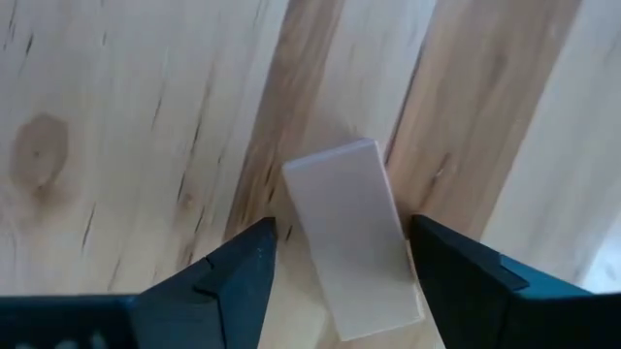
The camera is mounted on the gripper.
What's the distance between point (391, 70) and the pale wood block at (354, 242)?
A: 11.4 cm
B: 5.7 cm

B

how far is point (165, 112) from point (504, 142) in real life
A: 11.3 cm
B: 7.0 cm
C: 4.4 cm

A

Give the 3D distance separating point (470, 56) and point (18, 51).
A: 14.1 cm
B: 8.1 cm

A

Along the viewing direction, how far away is point (329, 290)?
A: 10.4 cm
B: 6.8 cm
C: 16.1 cm

A

Estimate depth: the pale wood block at (354, 242).
A: 5.8 cm
B: 10.1 cm

B

How far is point (329, 290) away from point (406, 64)?
A: 3.9 cm
B: 7.8 cm
C: 1.0 cm
D: 2.0 cm

B

Estimate the camera's range to point (391, 70).
A: 10.1 cm
B: 2.1 cm
C: 4.6 cm

A

